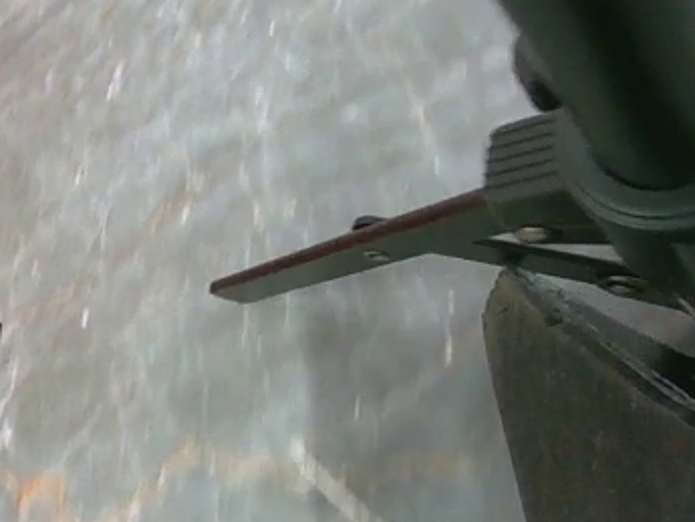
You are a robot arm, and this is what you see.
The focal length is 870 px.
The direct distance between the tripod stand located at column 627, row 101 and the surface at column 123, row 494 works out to sixteen centimetres.
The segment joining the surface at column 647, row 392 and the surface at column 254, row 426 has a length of eleven centimetres.
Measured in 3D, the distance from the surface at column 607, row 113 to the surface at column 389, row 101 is twelve centimetres.
